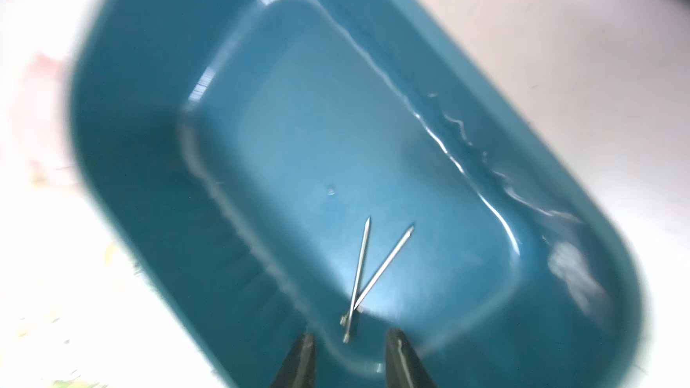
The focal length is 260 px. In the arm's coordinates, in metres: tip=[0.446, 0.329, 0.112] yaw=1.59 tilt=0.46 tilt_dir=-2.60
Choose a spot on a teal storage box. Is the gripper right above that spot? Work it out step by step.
Teal storage box: at (129, 148)
Where the gripper would land: (377, 273)
Offset right in the picture ≈ -0.142 m
Offset up in the picture ≈ 0.071 m
Picture right, in the arm's axes = (cos(yaw), sin(yaw)) = (cos(1.59), sin(1.59)) = (-0.019, 1.000)
Picture up, in the arm's axes = (-sin(yaw), cos(yaw)) = (-1.000, -0.019)
Move = offset right * picture right + offset up * picture up = -0.142 * (-0.019, 1.000) + 0.071 * (-1.000, -0.019) = (-0.068, -0.143) m
Target = tip + move = (0.446, 0.329) + (-0.068, -0.143) = (0.378, 0.186) m
Length of the move = sqrt((-0.068)^2 + (-0.143)^2) = 0.158 m
Lined up (within 0.02 m)? 0.158 >= 0.02, so no
